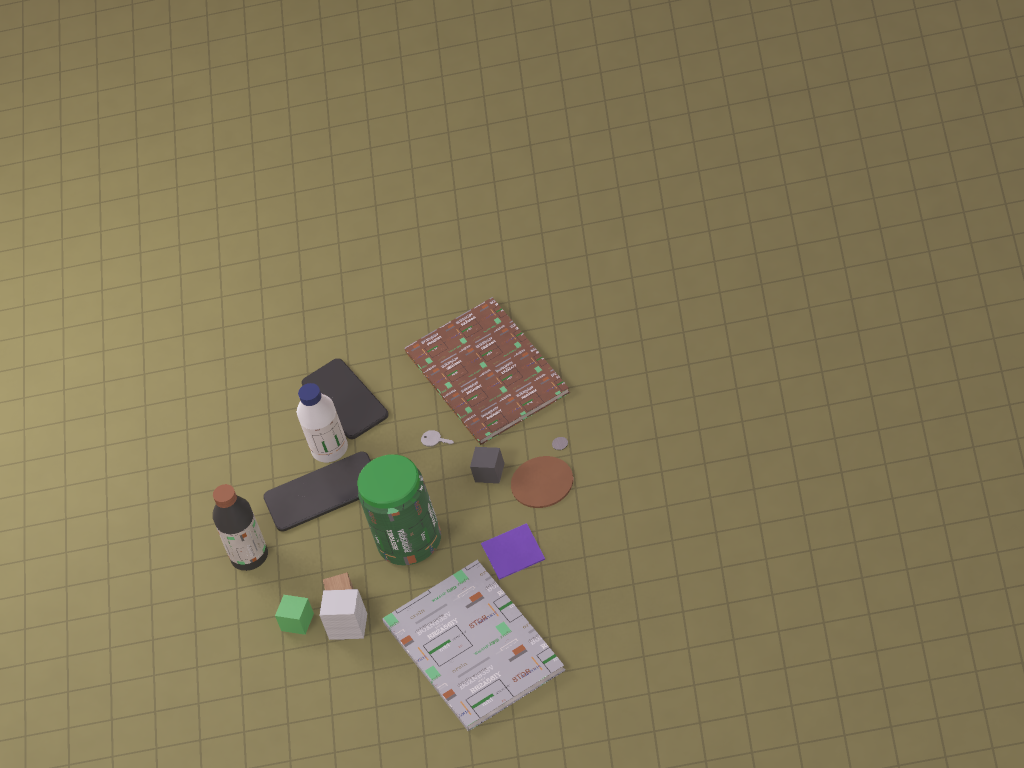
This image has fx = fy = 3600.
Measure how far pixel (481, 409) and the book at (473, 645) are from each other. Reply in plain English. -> roughly 40cm
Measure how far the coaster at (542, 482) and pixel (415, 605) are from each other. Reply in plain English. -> roughly 26cm
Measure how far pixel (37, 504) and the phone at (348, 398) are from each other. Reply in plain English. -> roughly 46cm
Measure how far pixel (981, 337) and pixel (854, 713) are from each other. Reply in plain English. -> roughly 63cm
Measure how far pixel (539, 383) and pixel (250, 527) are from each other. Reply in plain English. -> roughly 46cm
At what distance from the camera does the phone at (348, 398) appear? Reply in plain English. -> Approximately 507cm.
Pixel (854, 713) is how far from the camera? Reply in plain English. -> That's 458cm.
